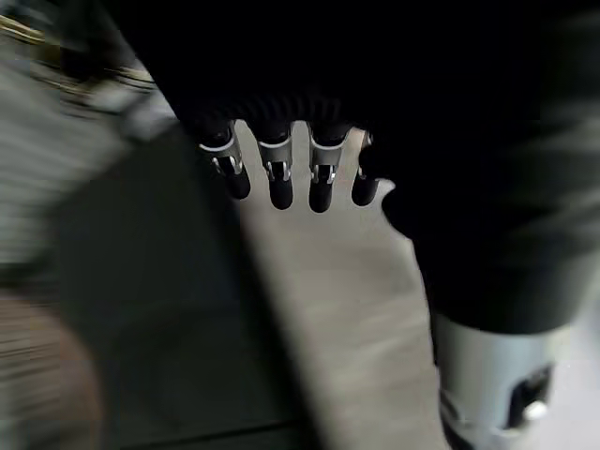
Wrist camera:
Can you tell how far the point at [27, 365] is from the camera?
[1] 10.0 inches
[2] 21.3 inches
2
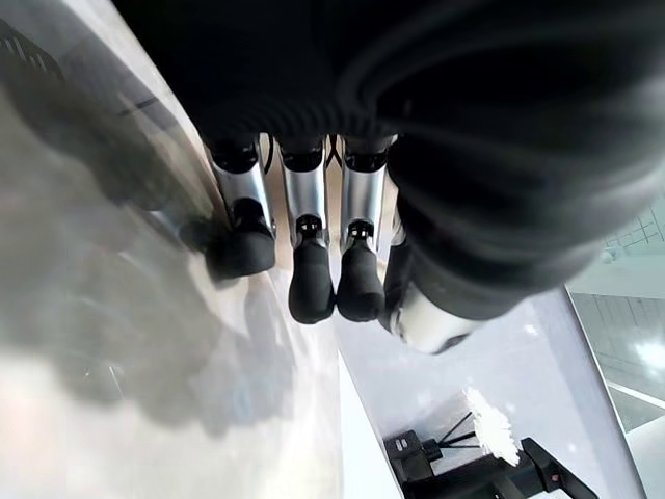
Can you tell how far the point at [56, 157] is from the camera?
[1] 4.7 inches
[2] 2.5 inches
2
